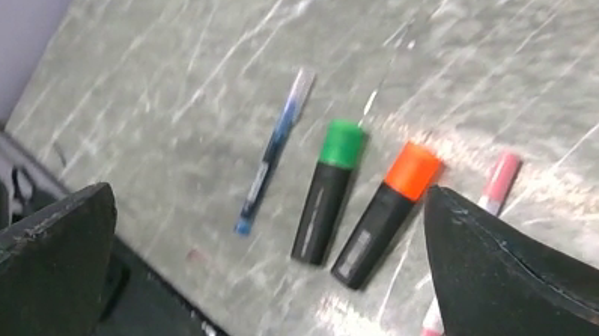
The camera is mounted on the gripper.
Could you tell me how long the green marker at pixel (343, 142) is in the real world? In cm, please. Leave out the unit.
10.4
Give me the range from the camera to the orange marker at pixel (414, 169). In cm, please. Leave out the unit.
38.4
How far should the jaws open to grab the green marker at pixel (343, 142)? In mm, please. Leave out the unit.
27
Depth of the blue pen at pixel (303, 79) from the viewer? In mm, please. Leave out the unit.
487
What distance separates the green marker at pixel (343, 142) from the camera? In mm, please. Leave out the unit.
424
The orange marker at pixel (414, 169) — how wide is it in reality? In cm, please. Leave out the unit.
2.5
